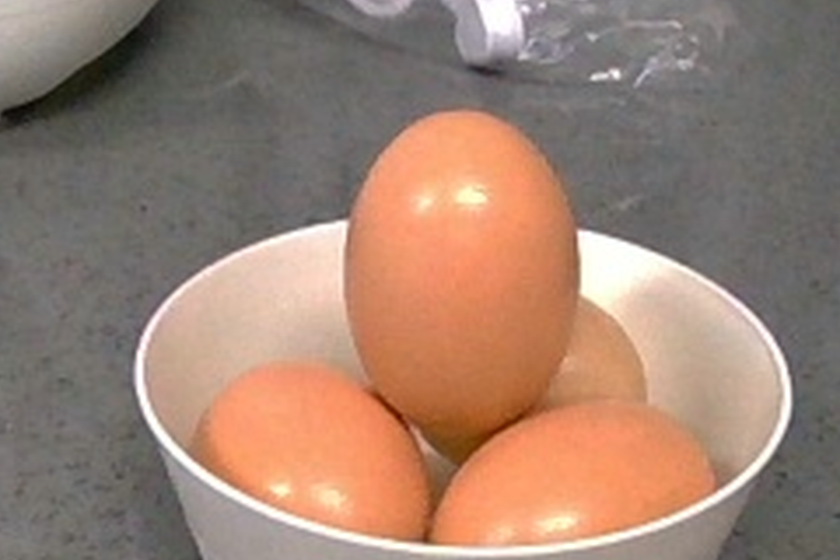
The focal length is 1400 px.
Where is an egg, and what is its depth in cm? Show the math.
Position in the image: (292, 435)
Edge pixels: (212, 406), (428, 478)
Size in the image = √((428 − 212)² + (478 − 406)²) = 228 px
True size ≈ 4.1 cm
Distance = focal length × true size ÷ size in the image = 1400 × 4.1 ÷ 228 = 25.2 cm
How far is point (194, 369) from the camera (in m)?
0.265
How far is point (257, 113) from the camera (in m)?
0.489
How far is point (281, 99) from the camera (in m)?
0.504
